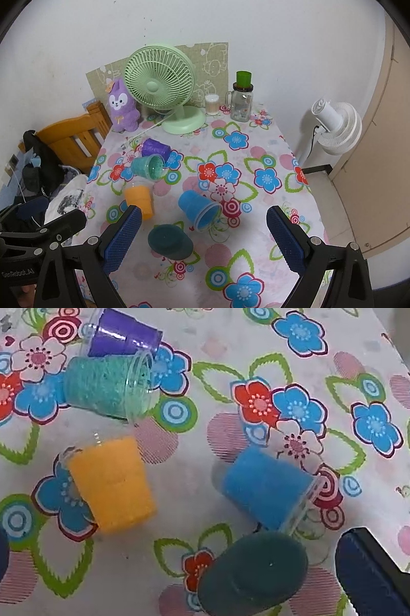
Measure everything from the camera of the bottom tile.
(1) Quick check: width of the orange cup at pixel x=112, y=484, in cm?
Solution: 5.9 cm
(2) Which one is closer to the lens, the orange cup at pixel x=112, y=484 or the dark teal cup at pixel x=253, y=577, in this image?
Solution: the dark teal cup
